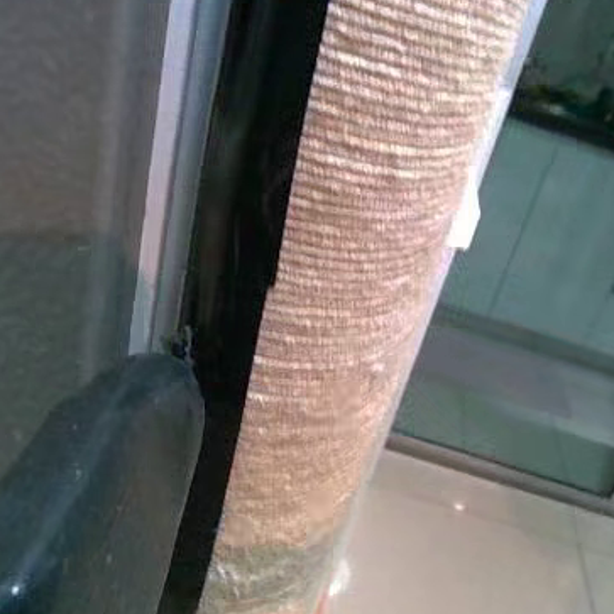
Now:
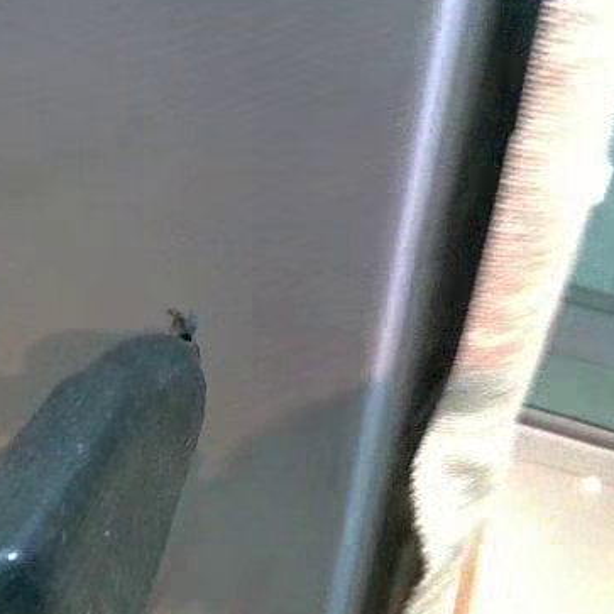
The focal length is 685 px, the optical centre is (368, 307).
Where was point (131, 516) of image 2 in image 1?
on the gripper
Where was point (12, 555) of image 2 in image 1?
on the gripper
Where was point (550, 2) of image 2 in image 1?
moved
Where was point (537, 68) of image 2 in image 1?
moved
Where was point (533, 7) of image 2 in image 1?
moved
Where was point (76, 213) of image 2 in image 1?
out of view
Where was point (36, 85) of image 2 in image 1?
out of view
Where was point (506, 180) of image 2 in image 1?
moved
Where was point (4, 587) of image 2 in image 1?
on the gripper
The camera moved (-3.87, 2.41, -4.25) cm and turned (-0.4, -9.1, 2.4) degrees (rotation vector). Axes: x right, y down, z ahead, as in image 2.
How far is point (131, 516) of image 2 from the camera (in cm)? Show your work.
Match in image 1: it moves with the camera, so can't triangulate
Depth by eye ≈ 7.2 cm
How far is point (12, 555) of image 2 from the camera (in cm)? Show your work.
Match in image 1: it moves with the camera, so can't triangulate
Depth by eye ≈ 5.5 cm
